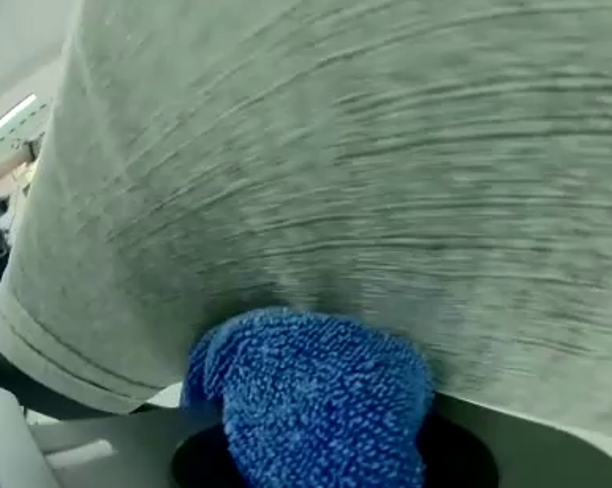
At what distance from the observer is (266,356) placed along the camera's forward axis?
0.075m

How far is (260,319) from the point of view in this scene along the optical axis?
85mm

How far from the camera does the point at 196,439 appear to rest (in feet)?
0.193

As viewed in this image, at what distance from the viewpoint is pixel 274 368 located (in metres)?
0.071

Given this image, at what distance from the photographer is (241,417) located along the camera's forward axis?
6.5 cm

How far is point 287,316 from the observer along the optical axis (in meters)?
0.083

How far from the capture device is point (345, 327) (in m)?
0.074

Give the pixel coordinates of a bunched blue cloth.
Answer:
[307,406]
